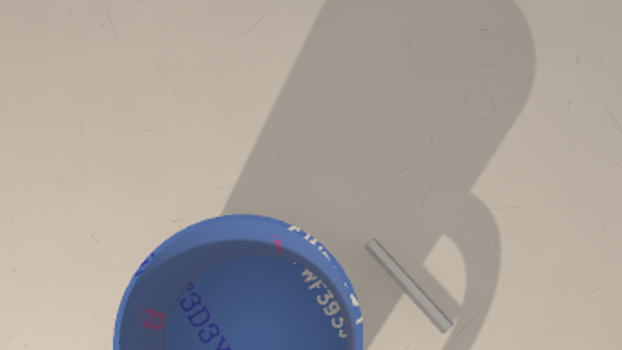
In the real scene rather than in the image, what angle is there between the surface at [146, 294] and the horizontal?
90 degrees.
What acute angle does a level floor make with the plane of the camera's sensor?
17 degrees.
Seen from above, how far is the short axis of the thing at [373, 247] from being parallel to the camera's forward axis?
49 degrees.
